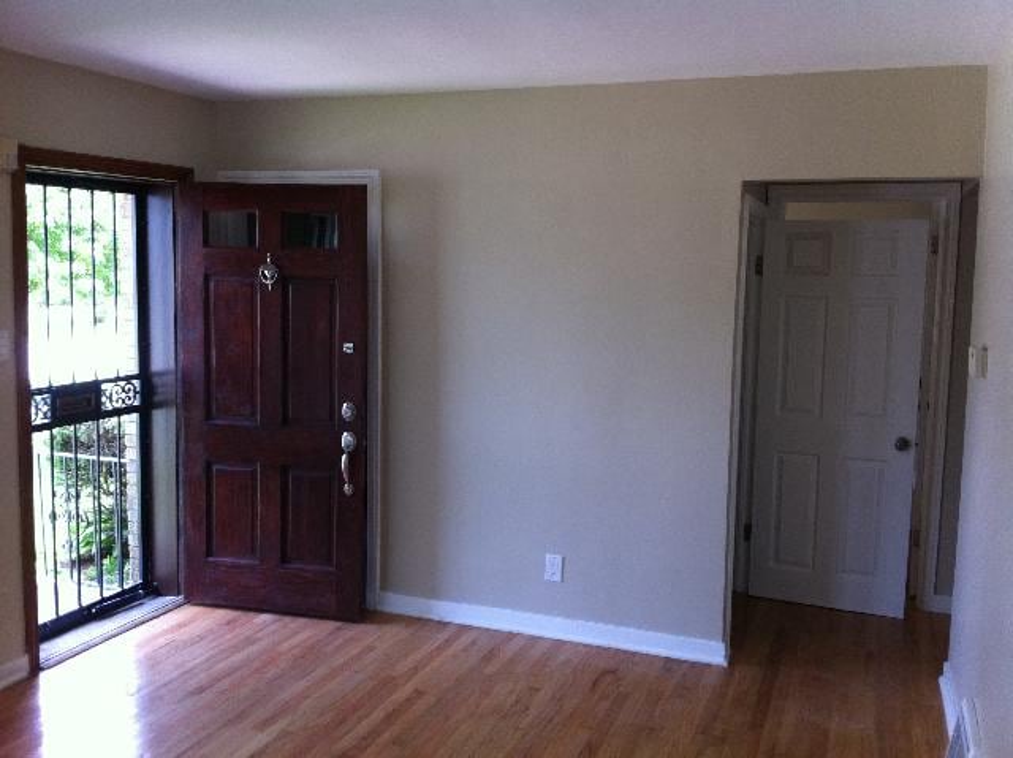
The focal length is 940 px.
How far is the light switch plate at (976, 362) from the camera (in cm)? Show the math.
Edge pixels: (978, 345), (978, 378)
Actual size ~ 11.5 cm
Apparent size = 378 - 345 = 33 px
Distance = focal length * actual size / apparent size = 940 * 11.5 / 33 = 327.6 cm
